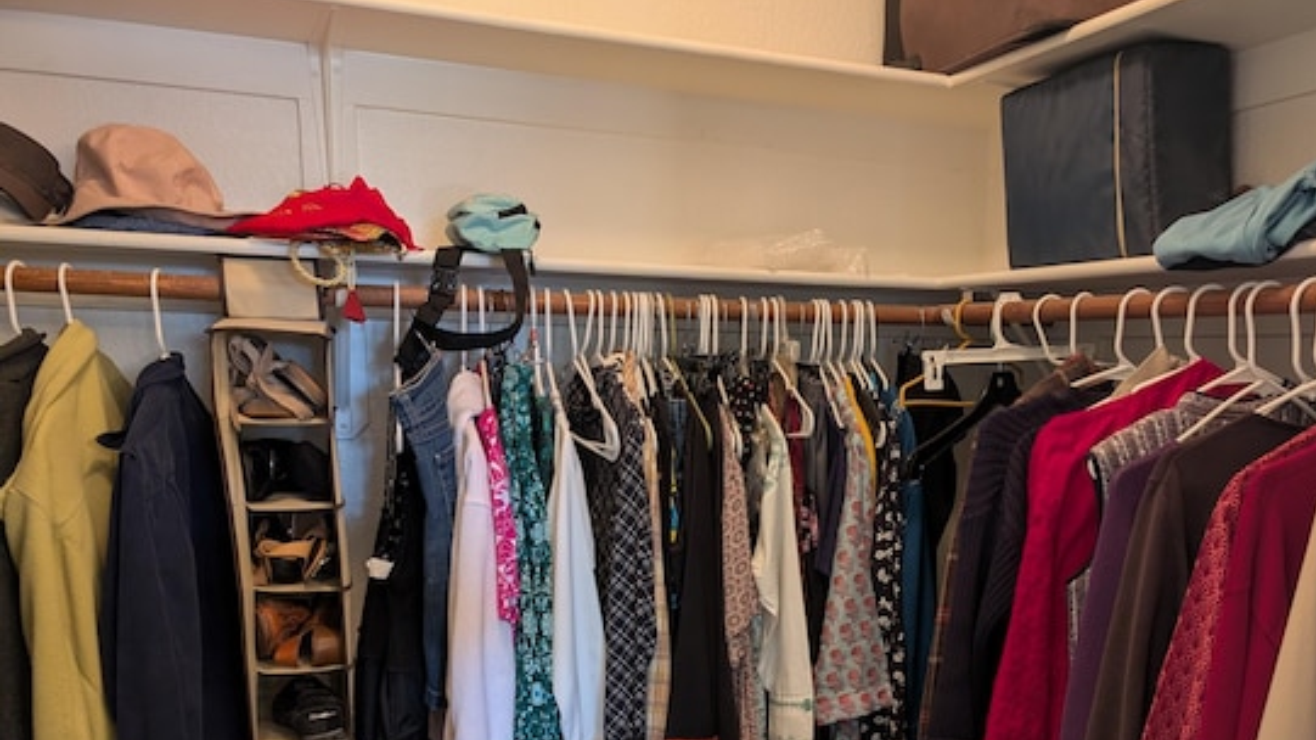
Input: The black bag on shelf at (1115, 152): how long? Answer in cm. Use a full sentence.
Output: The longest side of the black bag on shelf at (1115, 152) is approximately 44 cm.
Input: What does the tan hat measure lengthwise? Answer in cm. Use a full sentence.
Output: In real life, the tan hat is about 27 cm long.
Input: If I drew a straight line from the white plastic hanger at (589, 385) to the hanging garment at (470, 738), how long would it be? Answer in cm. Use a full sentence.
Output: The estimated distance from the hanging garment at (470, 738) to the white plastic hanger at (589, 385) is 59 cm.
